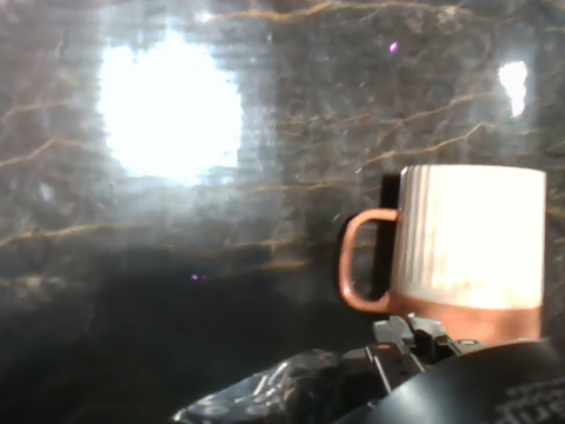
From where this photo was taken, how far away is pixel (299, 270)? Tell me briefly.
Pixel (299, 270) sits about 0.323 m away.

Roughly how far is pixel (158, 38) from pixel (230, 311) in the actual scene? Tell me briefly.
That's roughly 0.159 m.

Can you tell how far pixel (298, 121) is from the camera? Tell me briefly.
0.318 m.

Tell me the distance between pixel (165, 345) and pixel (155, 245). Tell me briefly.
They're about 0.058 m apart.

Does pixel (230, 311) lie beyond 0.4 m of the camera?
No

